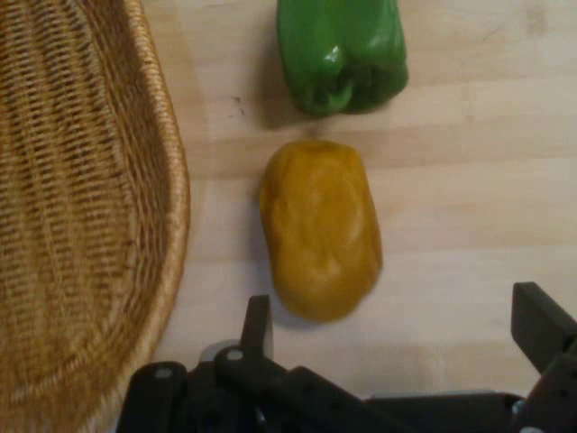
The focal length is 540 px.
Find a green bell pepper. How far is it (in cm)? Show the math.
Position in the image: (342, 50)
Endpoints: (281, 58), (407, 58)
Size in the image = 407 - 281 = 126 px
True size ≈ 6.4 cm
Depth = focal length · true size / size in the image = 540 · 6.4 / 126 = 27.4 cm
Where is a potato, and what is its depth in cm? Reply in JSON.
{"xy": [320, 226], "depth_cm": 26.3}
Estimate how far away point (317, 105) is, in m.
0.298
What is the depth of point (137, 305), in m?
0.298
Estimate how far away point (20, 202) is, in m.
0.316
